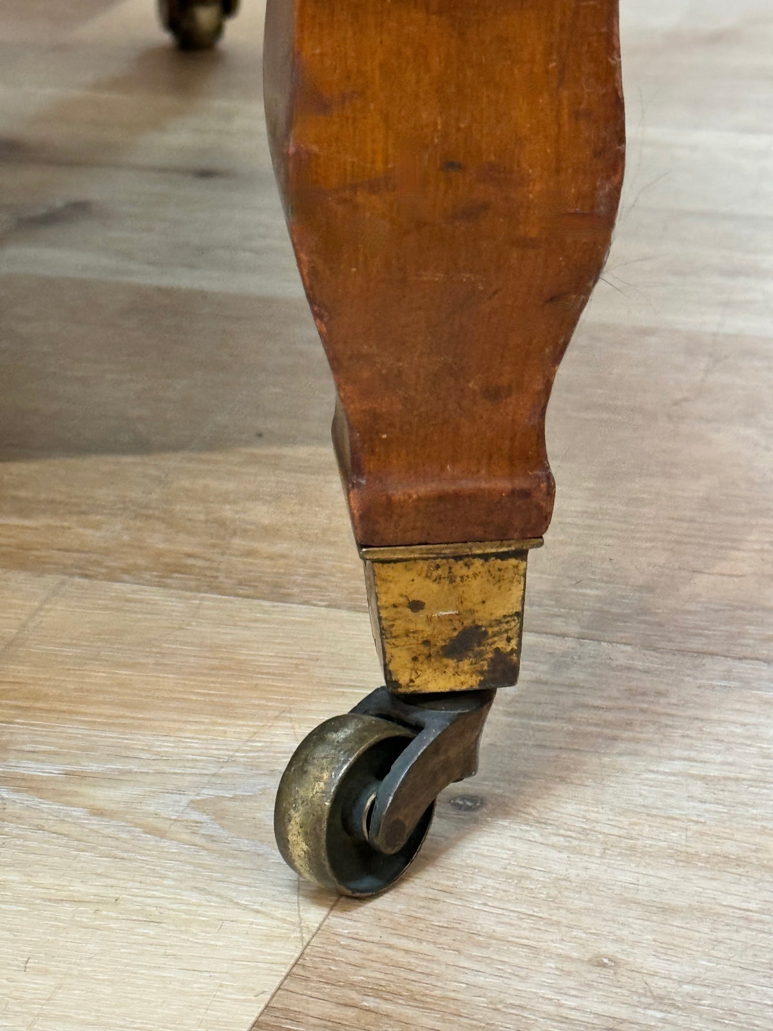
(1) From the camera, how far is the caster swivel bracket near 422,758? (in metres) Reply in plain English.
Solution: The depth of the caster swivel bracket near 422,758 is 0.352 metres.
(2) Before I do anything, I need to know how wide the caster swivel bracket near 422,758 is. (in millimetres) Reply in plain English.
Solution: The real width of the caster swivel bracket near 422,758 is roughly 23 millimetres.
